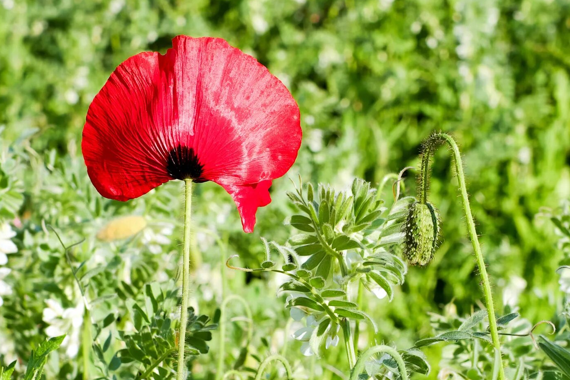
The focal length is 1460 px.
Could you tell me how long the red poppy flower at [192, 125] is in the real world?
0.079m

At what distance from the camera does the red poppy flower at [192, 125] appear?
0.542m

